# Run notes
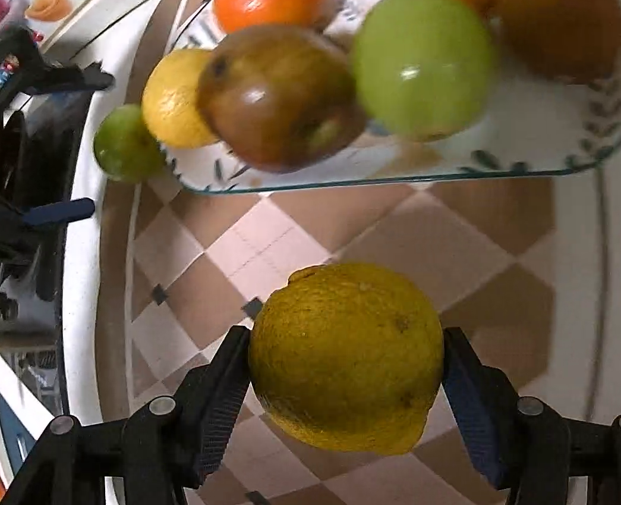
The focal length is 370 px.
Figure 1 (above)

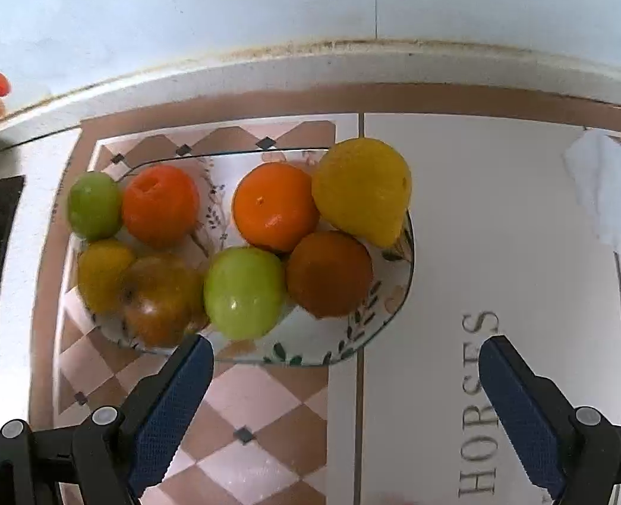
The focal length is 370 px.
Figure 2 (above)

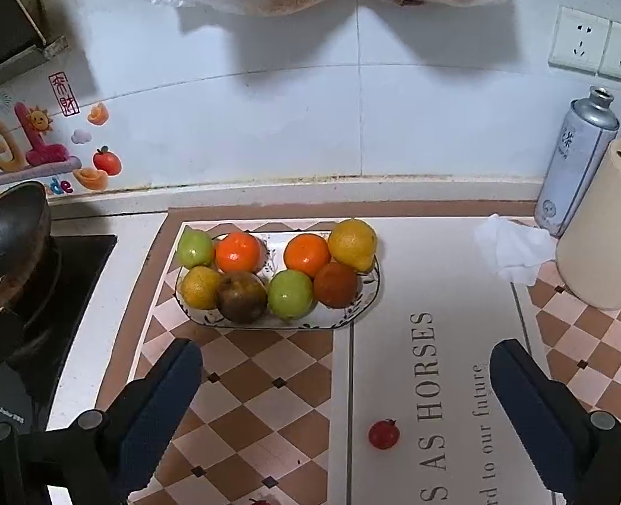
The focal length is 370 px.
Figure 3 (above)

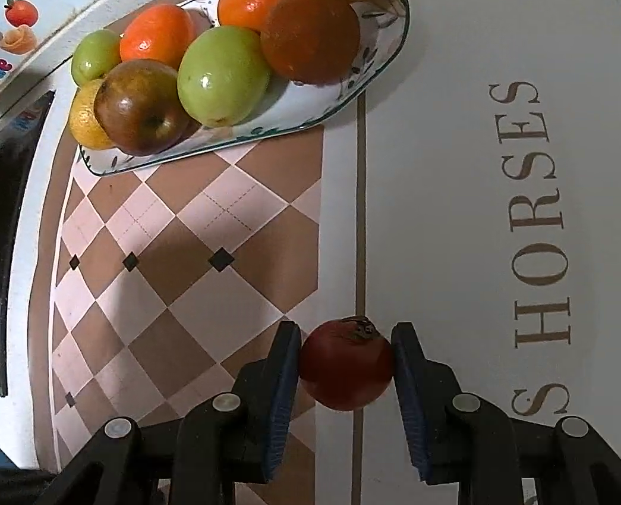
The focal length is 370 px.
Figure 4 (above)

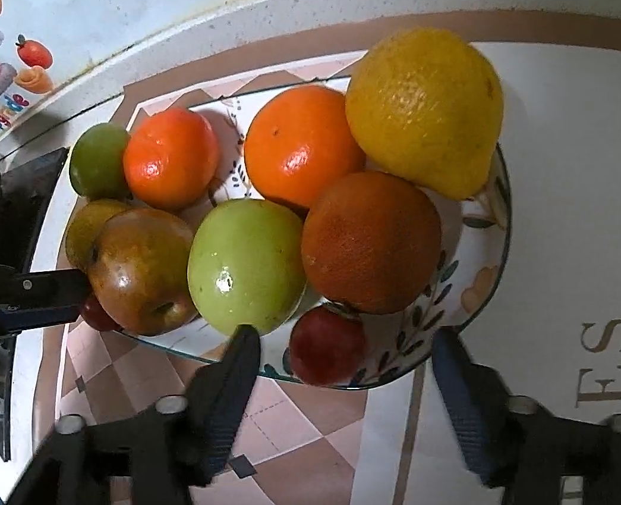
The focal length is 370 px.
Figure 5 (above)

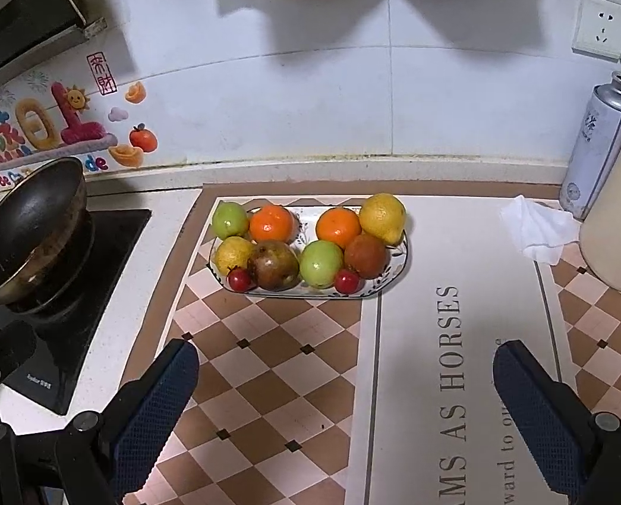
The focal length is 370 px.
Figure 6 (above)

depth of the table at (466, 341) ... 40.2cm.
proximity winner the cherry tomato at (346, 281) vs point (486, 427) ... Point (486, 427).
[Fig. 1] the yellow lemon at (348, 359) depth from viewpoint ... 8.6cm.
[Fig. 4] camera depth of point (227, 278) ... 20.7cm.
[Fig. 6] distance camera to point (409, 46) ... 41.9cm.
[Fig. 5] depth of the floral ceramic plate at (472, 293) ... 13.0cm.
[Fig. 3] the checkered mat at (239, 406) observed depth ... 39.7cm.
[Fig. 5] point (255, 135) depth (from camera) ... 16.2cm.
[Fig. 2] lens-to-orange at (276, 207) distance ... 23.2cm.
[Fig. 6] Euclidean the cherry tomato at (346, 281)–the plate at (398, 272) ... 6.8cm.
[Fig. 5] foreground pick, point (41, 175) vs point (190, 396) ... Point (190, 396).
